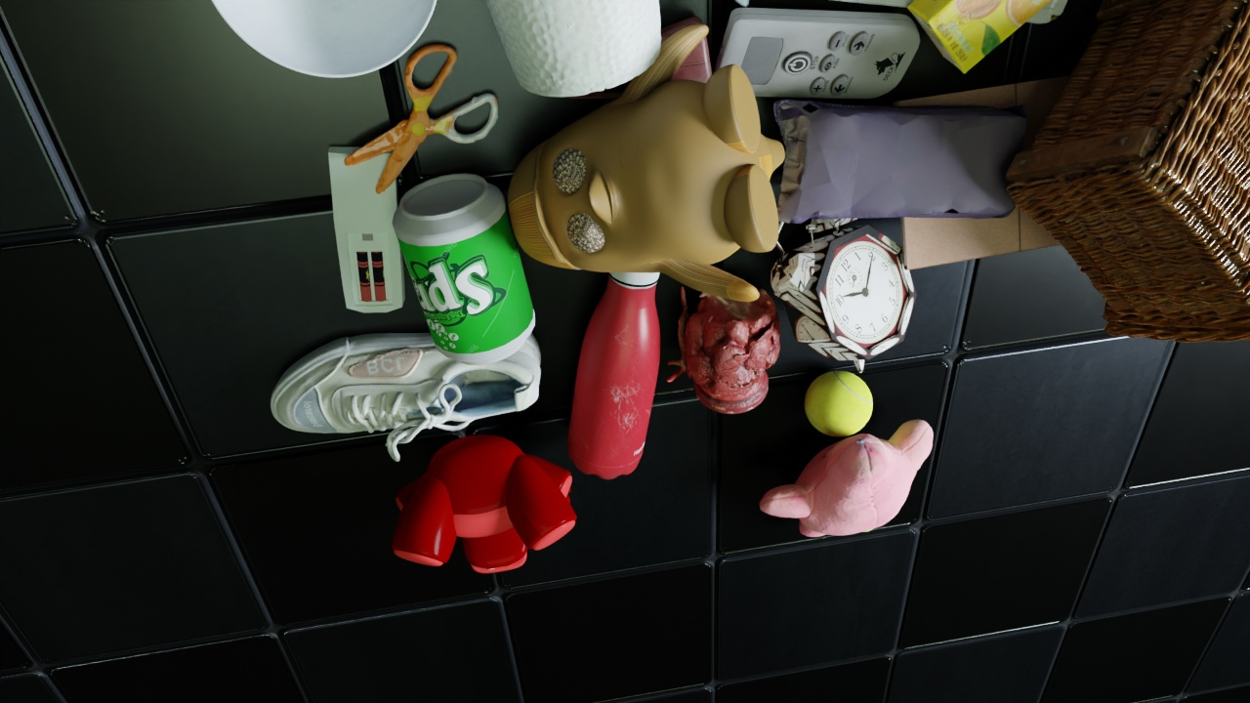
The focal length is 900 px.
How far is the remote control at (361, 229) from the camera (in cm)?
72.4
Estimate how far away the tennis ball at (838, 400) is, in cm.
88.3
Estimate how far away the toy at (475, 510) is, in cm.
83.1
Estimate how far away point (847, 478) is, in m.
0.854
